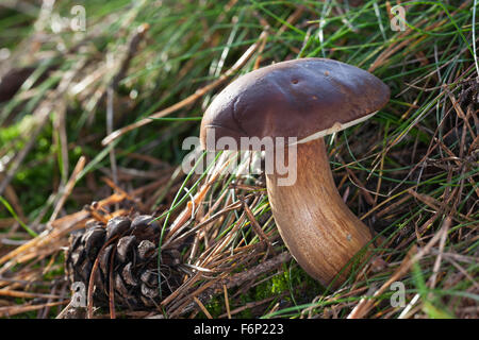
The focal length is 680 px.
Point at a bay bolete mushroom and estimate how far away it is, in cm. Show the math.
Position in the image: (302, 120)
Opposite edges: (283, 63), (334, 284)
Size in the image = √((334 - 283)² + (284 - 63)²) = 227 px
Actual size ≈ 8.3 cm
Depth = focal length · actual size / size in the image = 680 · 8.3 / 227 = 24.9 cm
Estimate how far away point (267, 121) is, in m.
0.237
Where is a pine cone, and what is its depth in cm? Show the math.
Position in the image: (126, 261)
Opposite edges: (69, 244), (179, 279)
Size in the image = √((179 - 69)² + (279 - 244)²) = 115 px
Actual size ≈ 5.1 cm
Depth = focal length · actual size / size in the image = 680 · 5.1 / 115 = 30.2 cm
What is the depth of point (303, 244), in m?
0.268
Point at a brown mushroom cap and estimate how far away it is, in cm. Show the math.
Position in the image: (294, 101)
Opposite edges: (204, 116), (385, 86)
Size in the image = √((385 - 204)² + (116 - 86)²) = 183 px
Actual size ≈ 6.5 cm
Depth = focal length · actual size / size in the image = 680 · 6.5 / 183 = 24.2 cm
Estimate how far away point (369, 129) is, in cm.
32.8
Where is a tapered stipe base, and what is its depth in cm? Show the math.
Position in the image: (316, 217)
Opposite edges: (297, 145), (337, 285)
Size in the image = √((337 - 297)² + (285 - 145)²) = 146 px
Actual size ≈ 5.8 cm
Depth = focal length · actual size / size in the image = 680 · 5.8 / 146 = 27.0 cm
